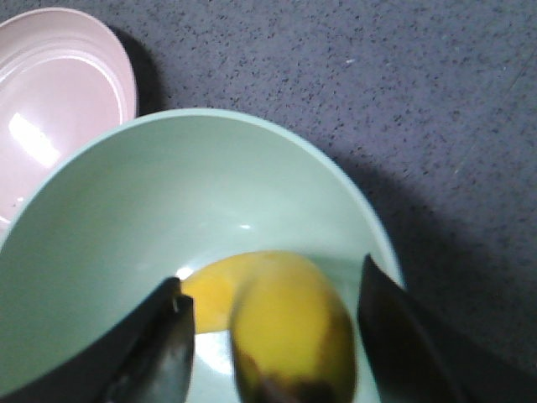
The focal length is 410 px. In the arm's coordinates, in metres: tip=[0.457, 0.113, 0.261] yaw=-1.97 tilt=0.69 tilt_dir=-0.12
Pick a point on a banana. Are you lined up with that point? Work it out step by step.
Banana: at (286, 318)
Where the gripper would land if lowered vertically: (276, 305)
Gap right in the image ≈ 0.002 m
Gap up in the image ≈ -0.003 m
Image right, in the arm's axes = (cos(yaw), sin(yaw)) = (cos(-1.97), sin(-1.97)) = (-0.389, -0.921)
Image up, in the arm's axes = (-sin(yaw), cos(yaw)) = (0.921, -0.389)
Move = gap right × image right + gap up × image up = 0.002 × (-0.389, -0.921) + (-0.003) × (0.921, -0.389) = (-0.004, -0.001) m
Target = tip + move = (0.457, 0.113) + (-0.004, -0.001) = (0.453, 0.112) m
Length of the move = √((-0.004)² + (-0.001)²) = 0.004 m
Lined up (within 0.02 m)? 0.004 < 0.02, so yes
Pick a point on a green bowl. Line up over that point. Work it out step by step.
Green bowl: at (179, 191)
Where the gripper would land if lowered vertically: (276, 305)
Gap right in the image ≈ -0.077 m
Gap up in the image ≈ 0.069 m
Image right, in the arm's axes = (cos(yaw), sin(yaw)) = (cos(-1.97), sin(-1.97)) = (-0.389, -0.921)
Image up, in the arm's axes = (-sin(yaw), cos(yaw)) = (0.921, -0.389)
Move = gap right × image right + gap up × image up = -0.077 × (-0.389, -0.921) + 0.069 × (0.921, -0.389) = (0.094, 0.044) m
Target = tip + move = (0.457, 0.113) + (0.094, 0.044) = (0.551, 0.157) m
Length of the move = √(0.094² + 0.044²) = 0.104 m
Lined up before moving (within 0.02 m)? 0.104 ≥ 0.02, so no
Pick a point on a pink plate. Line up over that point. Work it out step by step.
Pink plate: at (68, 84)
Where the gripper would land if lowered vertically: (276, 305)
Gap right in the image ≈ -0.194 m
Gap up in the image ≈ 0.179 m
Image right, in the arm's axes = (cos(yaw), sin(yaw)) = (cos(-1.97), sin(-1.97)) = (-0.389, -0.921)
Image up, in the arm's axes = (-sin(yaw), cos(yaw)) = (0.921, -0.389)
Move = gap right × image right + gap up × image up = -0.194 × (-0.389, -0.921) + 0.179 × (0.921, -0.389) = (0.240, 0.109) m
Target = tip + move = (0.457, 0.113) + (0.240, 0.109) = (0.697, 0.222) m
Length of the move = √(0.240² + 0.109²) = 0.264 m
Lined up before moving (within 0.02 m)? 0.264 ≥ 0.02, so no
